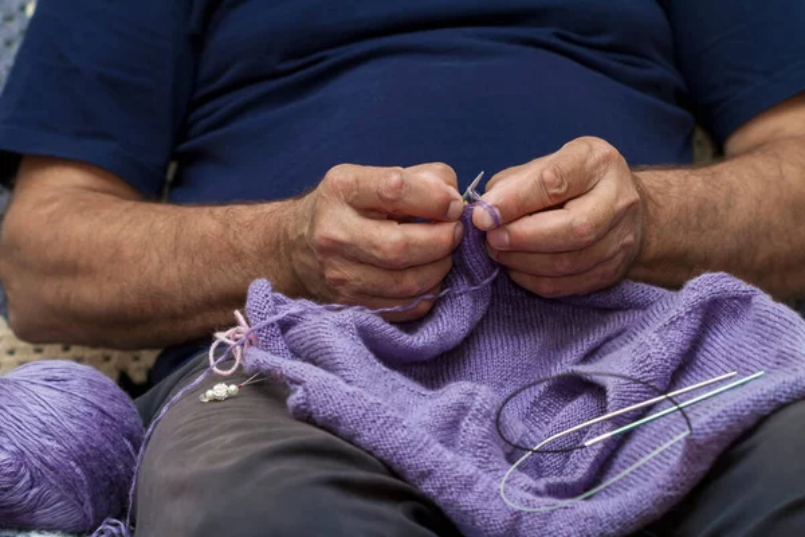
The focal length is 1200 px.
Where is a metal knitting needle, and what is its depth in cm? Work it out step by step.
Location: (643, 404)
Endpoints: (549, 439), (737, 372)
Apparent size = √((737 − 549)² + (439 − 372)²) = 200 px
Physical size ≈ 12.5 cm
Distance from the camera = focal length × physical size ÷ apparent size = 1200 × 12.5 ÷ 200 = 75.0 cm
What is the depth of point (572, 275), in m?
0.852
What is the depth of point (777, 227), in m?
0.998
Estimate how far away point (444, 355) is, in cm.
85.8
